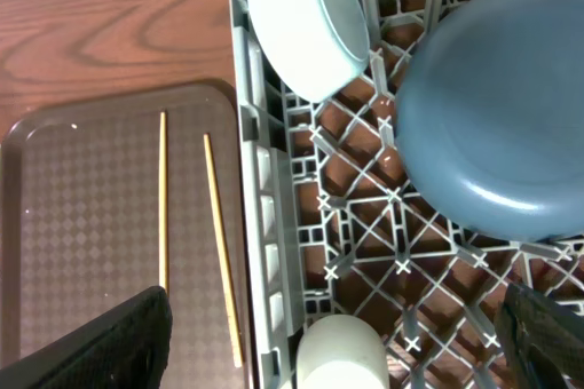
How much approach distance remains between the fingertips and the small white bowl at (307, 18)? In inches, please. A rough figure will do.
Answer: approximately 8 inches
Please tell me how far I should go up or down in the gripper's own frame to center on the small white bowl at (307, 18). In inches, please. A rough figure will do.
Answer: up by 3 inches
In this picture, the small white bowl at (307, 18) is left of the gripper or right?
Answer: left
